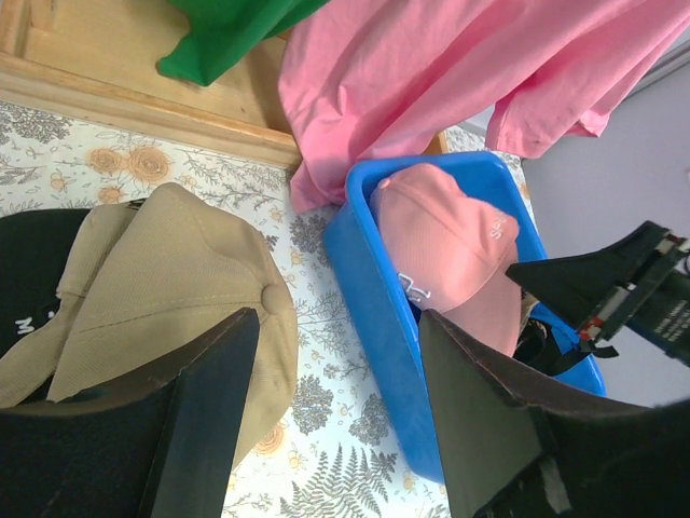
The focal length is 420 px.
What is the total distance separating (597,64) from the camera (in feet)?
1.133

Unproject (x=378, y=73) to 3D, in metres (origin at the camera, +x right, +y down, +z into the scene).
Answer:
(0.034, -0.208, 0.454)

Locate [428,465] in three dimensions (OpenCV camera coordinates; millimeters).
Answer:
(90, 224, 464)

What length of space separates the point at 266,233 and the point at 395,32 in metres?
0.259

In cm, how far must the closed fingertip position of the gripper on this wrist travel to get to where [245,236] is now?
11.3

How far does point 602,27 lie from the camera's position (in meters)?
0.338

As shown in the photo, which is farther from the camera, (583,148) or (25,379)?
(583,148)

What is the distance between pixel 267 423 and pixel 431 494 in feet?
1.210

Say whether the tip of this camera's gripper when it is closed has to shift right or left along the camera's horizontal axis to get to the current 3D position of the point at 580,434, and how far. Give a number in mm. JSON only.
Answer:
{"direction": "right", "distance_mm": 32}

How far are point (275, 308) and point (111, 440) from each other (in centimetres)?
15.9

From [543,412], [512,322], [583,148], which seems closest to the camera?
[543,412]

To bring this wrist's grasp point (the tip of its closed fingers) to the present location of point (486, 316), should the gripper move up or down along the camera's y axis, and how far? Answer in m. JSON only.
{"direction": "down", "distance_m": 0.031}

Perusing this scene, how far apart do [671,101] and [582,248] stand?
0.295m

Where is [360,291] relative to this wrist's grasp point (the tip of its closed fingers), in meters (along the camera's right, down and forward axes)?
(0.019, 0.013, 0.337)

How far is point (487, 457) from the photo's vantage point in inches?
3.23

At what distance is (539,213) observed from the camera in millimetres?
924

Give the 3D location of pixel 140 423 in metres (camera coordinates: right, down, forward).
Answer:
(-0.033, 0.025, 0.066)

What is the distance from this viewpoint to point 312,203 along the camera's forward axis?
546 millimetres

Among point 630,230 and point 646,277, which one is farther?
point 630,230

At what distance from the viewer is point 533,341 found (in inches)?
20.12

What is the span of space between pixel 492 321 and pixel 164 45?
49.1 centimetres

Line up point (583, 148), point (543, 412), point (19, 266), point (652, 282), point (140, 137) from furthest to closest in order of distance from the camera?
1. point (583, 148)
2. point (140, 137)
3. point (652, 282)
4. point (19, 266)
5. point (543, 412)

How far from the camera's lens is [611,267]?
32.6 cm

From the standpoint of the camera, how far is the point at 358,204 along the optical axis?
0.428m

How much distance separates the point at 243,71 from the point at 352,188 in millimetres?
262

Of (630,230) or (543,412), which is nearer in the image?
(543,412)

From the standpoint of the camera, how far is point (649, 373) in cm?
72.0
